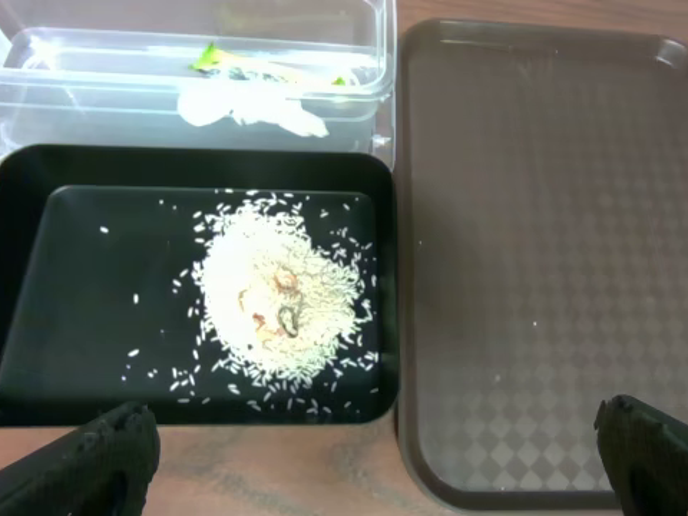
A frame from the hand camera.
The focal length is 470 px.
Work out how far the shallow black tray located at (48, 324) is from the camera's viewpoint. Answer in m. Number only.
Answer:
0.315
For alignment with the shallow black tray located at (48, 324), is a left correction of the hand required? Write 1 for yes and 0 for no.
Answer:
1
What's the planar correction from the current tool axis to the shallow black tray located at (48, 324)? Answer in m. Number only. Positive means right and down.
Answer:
-0.223, 0.107
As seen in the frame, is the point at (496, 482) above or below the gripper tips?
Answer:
below
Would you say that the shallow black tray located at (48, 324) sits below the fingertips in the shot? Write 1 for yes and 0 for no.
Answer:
0
